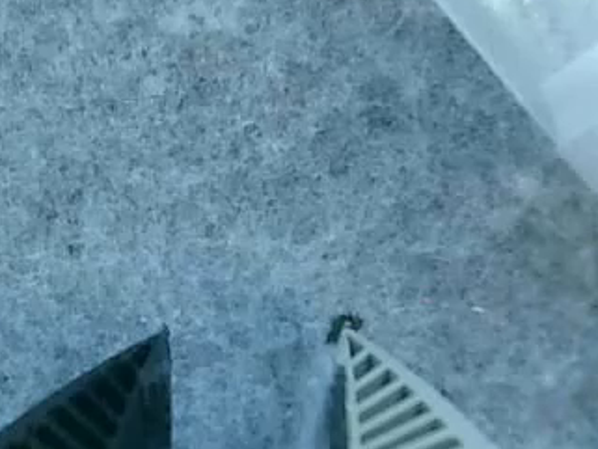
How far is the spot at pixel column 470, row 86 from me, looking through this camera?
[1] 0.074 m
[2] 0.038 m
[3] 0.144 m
3
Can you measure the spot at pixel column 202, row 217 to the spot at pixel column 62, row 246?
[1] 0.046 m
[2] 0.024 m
2
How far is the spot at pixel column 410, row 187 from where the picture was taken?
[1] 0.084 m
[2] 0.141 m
2
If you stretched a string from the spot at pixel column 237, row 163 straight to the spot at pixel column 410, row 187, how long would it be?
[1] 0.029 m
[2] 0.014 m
1
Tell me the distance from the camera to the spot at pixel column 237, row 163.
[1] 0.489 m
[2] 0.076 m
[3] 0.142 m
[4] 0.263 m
3
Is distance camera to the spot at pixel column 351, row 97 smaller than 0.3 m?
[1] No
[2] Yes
2
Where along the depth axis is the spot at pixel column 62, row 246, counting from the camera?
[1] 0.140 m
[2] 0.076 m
1
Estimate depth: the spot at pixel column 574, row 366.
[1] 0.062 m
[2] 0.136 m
2
